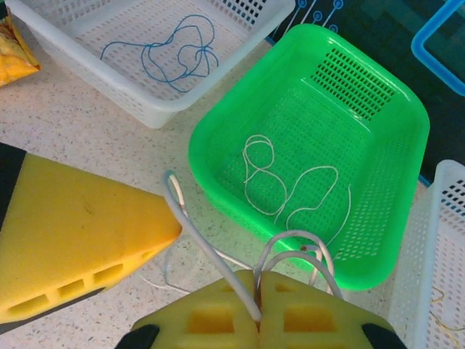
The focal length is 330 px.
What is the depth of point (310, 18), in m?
0.581
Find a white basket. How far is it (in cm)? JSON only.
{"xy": [81, 9], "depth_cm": 46.0}
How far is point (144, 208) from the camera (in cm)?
11.8
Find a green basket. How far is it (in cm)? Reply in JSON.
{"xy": [330, 108], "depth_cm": 58.5}
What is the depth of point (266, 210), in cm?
44.0
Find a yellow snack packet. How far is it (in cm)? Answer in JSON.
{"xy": [11, 60], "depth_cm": 36.9}
